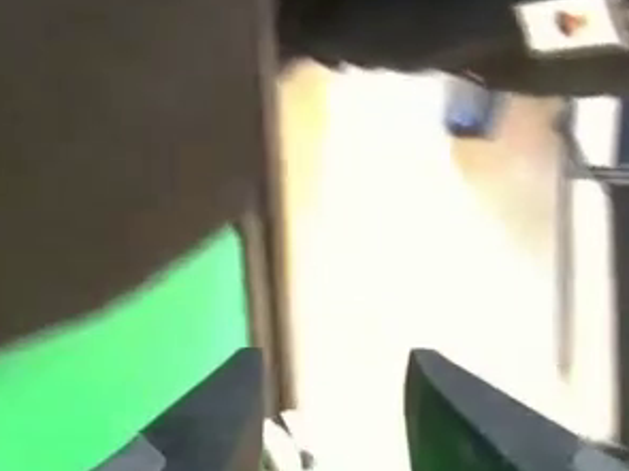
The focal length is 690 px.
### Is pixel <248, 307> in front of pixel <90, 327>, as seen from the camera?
No

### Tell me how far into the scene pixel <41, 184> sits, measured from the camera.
19.6 cm

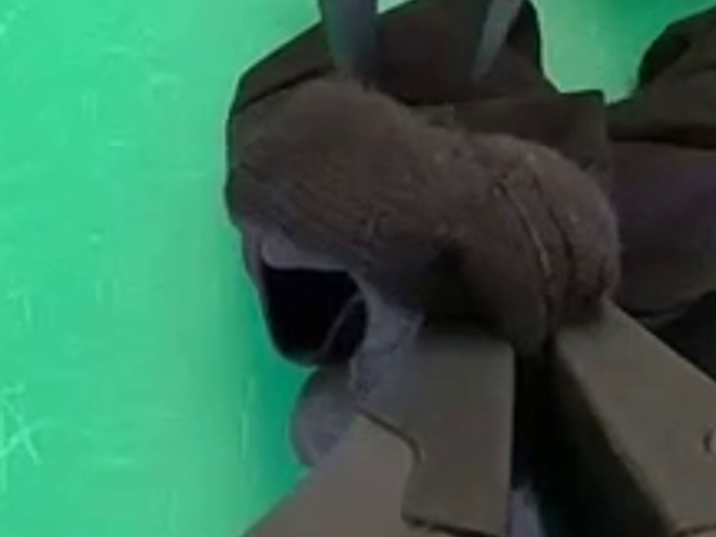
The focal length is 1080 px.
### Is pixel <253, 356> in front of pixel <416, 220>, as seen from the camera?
No

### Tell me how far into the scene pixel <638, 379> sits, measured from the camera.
8.0 cm

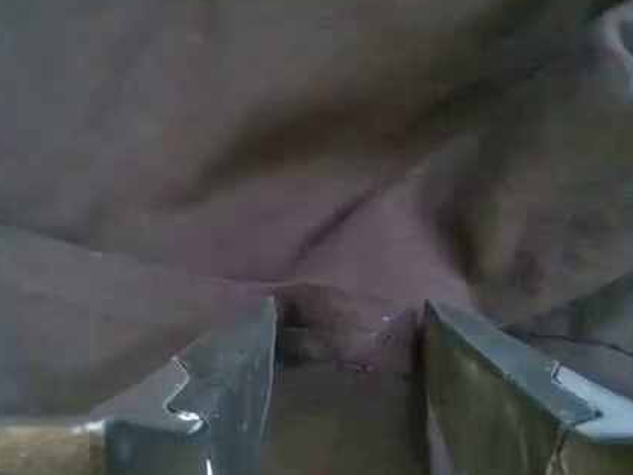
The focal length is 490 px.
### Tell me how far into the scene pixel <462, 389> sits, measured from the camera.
8.3 cm

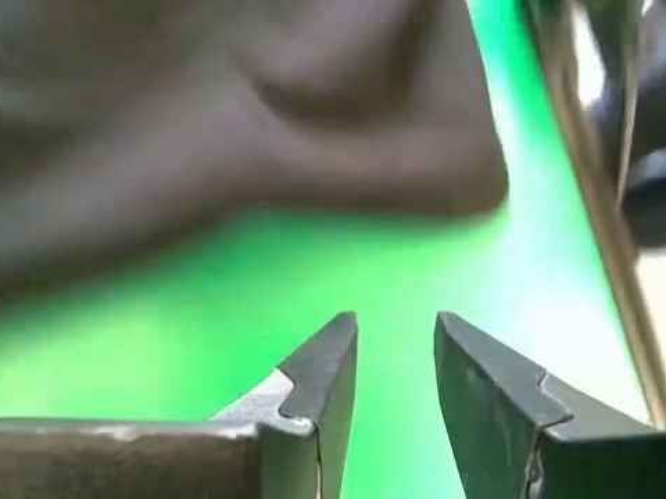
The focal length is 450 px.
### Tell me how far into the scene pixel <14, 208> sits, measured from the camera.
13.1 cm

